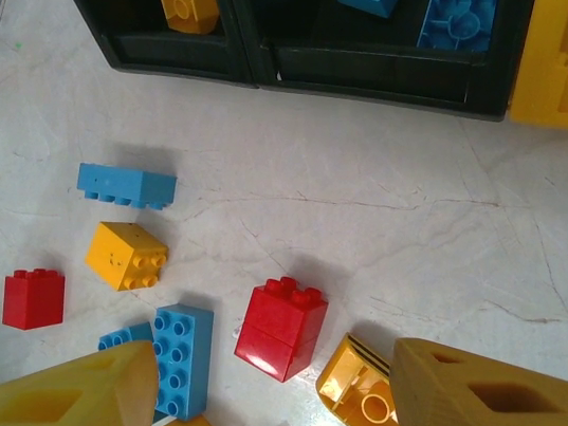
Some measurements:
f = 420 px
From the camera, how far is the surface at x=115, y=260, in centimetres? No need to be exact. 26cm
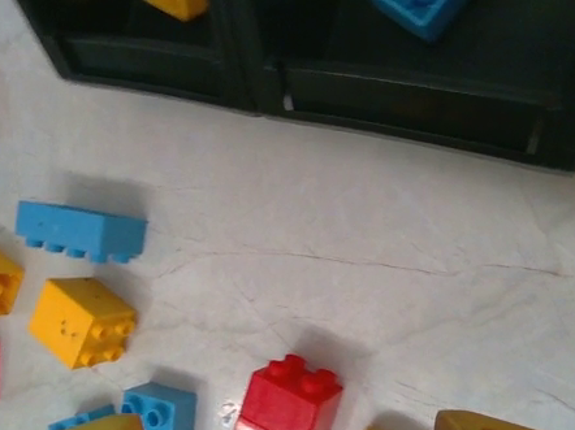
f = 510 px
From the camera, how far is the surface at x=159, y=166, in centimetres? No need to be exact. 27cm
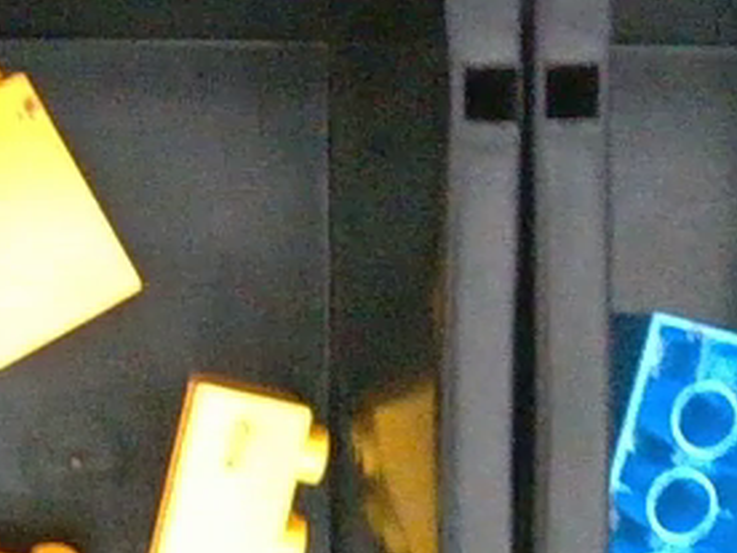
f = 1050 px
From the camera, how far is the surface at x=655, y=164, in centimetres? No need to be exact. 22cm
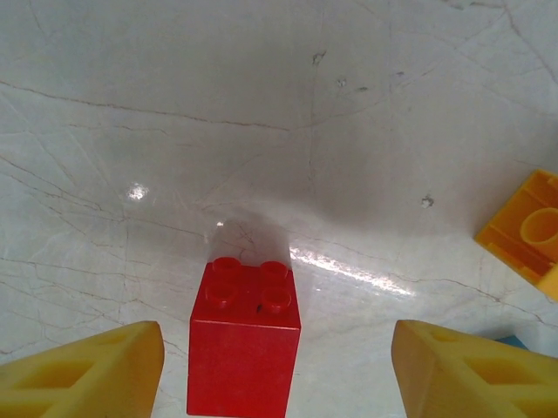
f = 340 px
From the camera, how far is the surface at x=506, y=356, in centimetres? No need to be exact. 7cm
